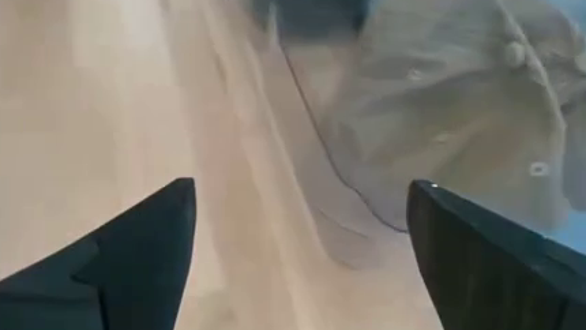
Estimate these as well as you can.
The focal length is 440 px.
<question>Given 600 mm, is the tan hat @ (480,116) nearer the camera than that? Write 1 for yes and 0 for no.</question>
<answer>1</answer>
<question>What depth would a depth sensor at the camera report for the surface at (382,87) in millimeters?</question>
<answer>304</answer>
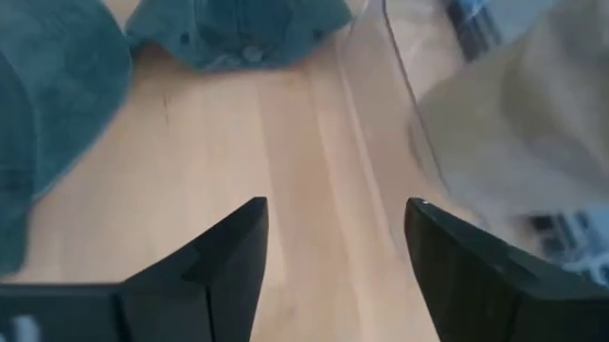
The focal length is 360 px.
<question>Given 450 mm, is the surface at (605,155) nearer the camera than that? Write 1 for yes and 0 for no.</question>
<answer>1</answer>
<question>What depth would a depth sensor at the camera report for the surface at (24,163) in millimeters?</question>
<answer>209</answer>
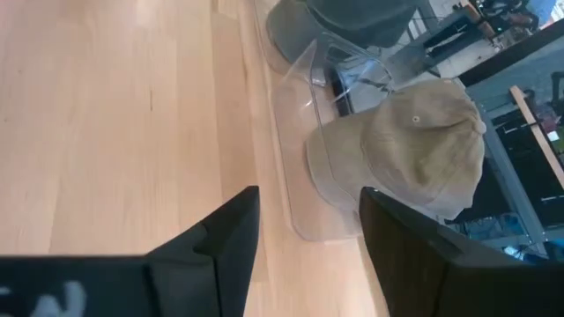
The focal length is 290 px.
<question>Given 400 mm, is the surface at (24,66) nearer the camera than that? Write 1 for yes and 0 for no.</question>
<answer>1</answer>
<question>What depth would a depth sensor at the camera report for the surface at (230,142) in millimeters?</question>
<answer>341</answer>
